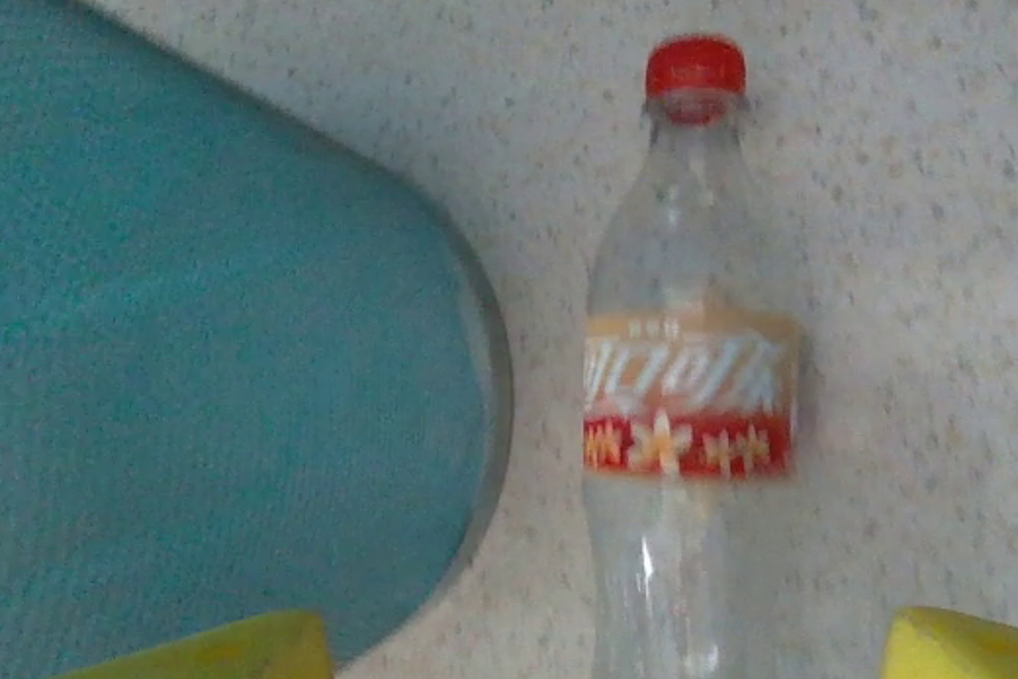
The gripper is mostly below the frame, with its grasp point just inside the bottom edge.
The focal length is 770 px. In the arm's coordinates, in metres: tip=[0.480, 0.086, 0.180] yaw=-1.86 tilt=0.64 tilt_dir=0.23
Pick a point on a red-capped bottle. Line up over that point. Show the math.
Red-capped bottle: at (688, 415)
Where the gripper would land: (780, 510)
Offset right in the image ≈ -0.014 m
Offset up in the image ≈ 0.030 m
Image right, in the arm's axes = (cos(yaw), sin(yaw)) = (cos(-1.86), sin(-1.86)) = (-0.285, -0.958)
Image up, in the arm's axes = (-sin(yaw), cos(yaw)) = (0.958, -0.285)
Move = offset right * image right + offset up * image up = -0.014 * (-0.285, -0.958) + 0.030 * (0.958, -0.285) = (0.033, 0.005) m
Goal = tip + move = (0.480, 0.086) + (0.033, 0.005) = (0.513, 0.091) m
Length of the move = sqrt(0.033^2 + 0.005^2) = 0.033 m
Already lined up (within 0.02 m)? 0.033 >= 0.02, so no
